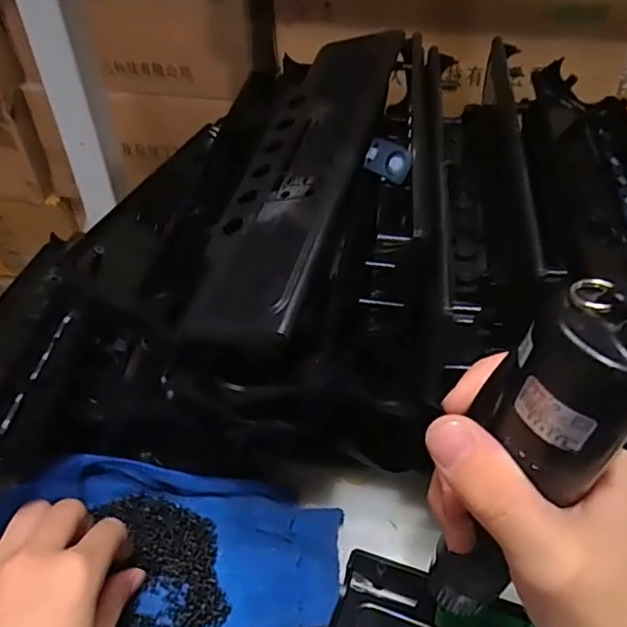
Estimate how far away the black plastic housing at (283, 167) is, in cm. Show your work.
Endpoints: (354, 38), (227, 339)
Physical size ≈ 17.8 cm
Size in pixels = √((354 − 227)² + (339 − 38)²) = 327 px
Focal length ≈ 580 px
Depth = focal length × physical size / size in pixels = 580 × 17.8 / 327 = 31.6 cm
